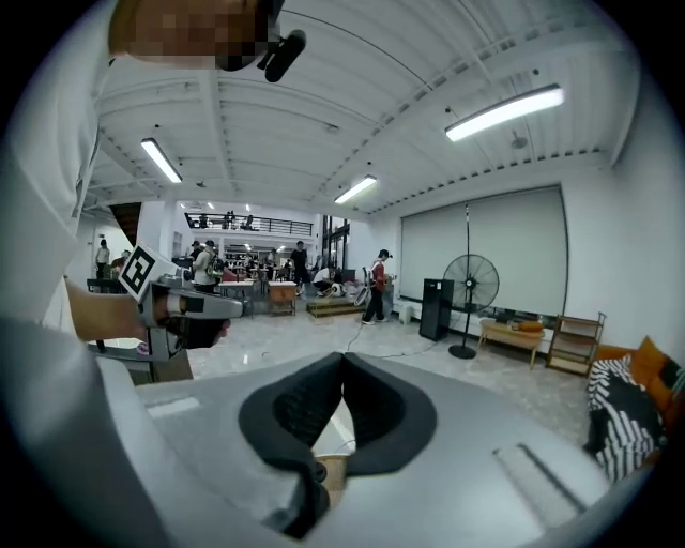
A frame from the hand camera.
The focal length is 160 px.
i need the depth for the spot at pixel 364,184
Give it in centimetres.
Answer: 245.1 centimetres
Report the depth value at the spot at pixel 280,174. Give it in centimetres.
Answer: 268.9 centimetres
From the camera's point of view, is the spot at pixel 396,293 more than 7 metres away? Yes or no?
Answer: No
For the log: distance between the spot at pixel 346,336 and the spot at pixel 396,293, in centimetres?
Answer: 210.6 centimetres
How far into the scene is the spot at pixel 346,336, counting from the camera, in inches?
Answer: 107.4 inches
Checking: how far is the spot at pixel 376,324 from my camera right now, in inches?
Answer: 131.7 inches
